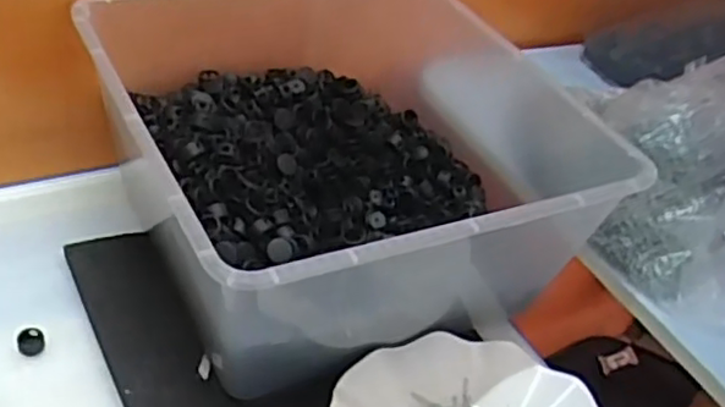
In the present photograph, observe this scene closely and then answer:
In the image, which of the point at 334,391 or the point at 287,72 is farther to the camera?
the point at 287,72

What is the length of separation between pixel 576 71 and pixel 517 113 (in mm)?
230

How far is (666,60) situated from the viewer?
73.7 cm

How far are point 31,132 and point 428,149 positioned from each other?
31.9 cm

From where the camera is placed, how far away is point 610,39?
822mm

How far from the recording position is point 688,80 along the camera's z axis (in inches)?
23.34

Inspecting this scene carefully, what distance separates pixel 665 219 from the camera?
1.828 feet

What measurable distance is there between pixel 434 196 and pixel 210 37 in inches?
8.45

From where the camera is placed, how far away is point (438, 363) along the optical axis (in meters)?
0.516

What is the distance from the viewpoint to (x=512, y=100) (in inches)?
24.36

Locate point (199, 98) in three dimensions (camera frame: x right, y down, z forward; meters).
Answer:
(-0.123, -0.079, 0.585)

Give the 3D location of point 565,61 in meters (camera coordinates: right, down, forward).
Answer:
(0.206, -0.145, 0.828)

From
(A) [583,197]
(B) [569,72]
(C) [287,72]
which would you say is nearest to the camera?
(A) [583,197]

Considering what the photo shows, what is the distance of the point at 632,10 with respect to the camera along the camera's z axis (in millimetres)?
828

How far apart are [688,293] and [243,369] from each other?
308 millimetres

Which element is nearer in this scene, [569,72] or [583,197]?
[583,197]

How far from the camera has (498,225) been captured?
438 mm

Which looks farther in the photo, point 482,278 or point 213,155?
point 482,278

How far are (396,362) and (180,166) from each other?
19.2 centimetres

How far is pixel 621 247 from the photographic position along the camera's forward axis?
558mm

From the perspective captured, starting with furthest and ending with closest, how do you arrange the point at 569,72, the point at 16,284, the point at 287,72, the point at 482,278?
the point at 569,72
the point at 287,72
the point at 482,278
the point at 16,284

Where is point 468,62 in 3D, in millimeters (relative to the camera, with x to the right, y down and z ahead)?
(85, -114, 650)

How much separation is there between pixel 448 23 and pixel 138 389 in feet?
1.256
